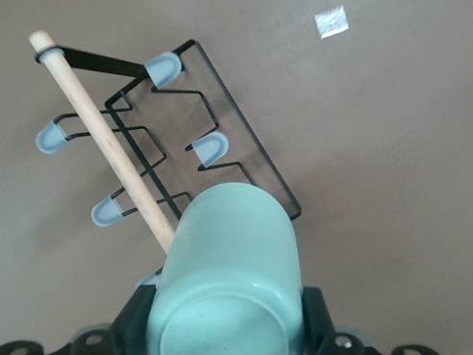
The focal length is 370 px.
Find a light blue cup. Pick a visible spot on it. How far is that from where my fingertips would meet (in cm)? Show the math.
Where the fingertips would meet: at (231, 304), depth: about 16.4 cm
Light blue cup: at (225, 325), depth: about 12.4 cm
Forward = object depth - fingertip depth = 12.4 - 16.4 = -4.0 cm
Right of the fingertips: about 0.1 cm
Down from the fingertips: about -0.7 cm
Distance = sqrt(forward^2 + right^2 + down^2) = sqrt((-4.0)^2 + 0.1^2 + (-0.7)^2) = 4.1 cm
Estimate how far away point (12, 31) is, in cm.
44.1
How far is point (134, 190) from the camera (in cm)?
25.7
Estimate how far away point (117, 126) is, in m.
0.440
